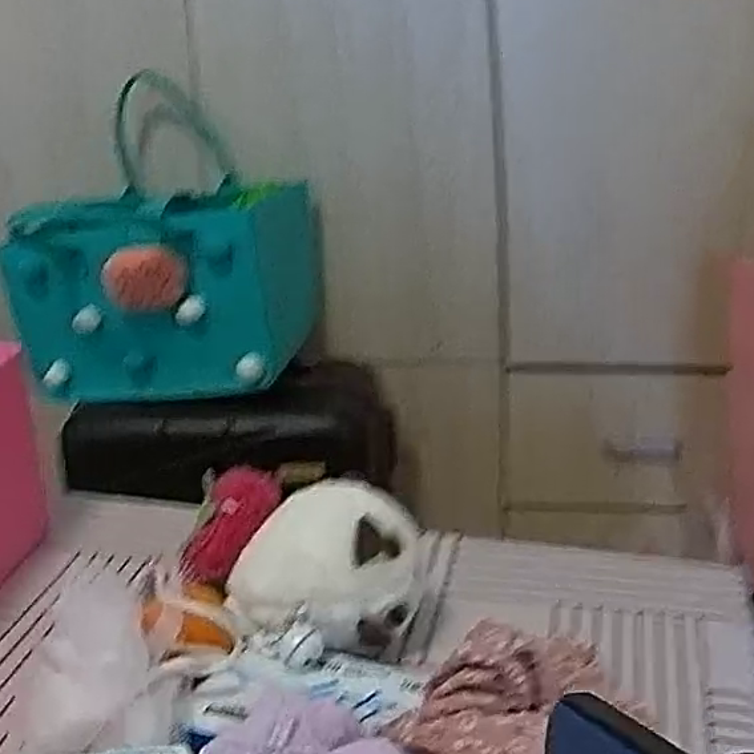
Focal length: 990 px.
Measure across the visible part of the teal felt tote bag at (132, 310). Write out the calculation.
Physical span ≈ 33.0 cm
Endpoints: (58, 399), (241, 181)
Span in pixels = √((241 − 58)² + (399 − 181)²) = 285 px
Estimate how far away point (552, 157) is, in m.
1.050
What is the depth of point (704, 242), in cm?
104.5
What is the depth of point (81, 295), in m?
1.052
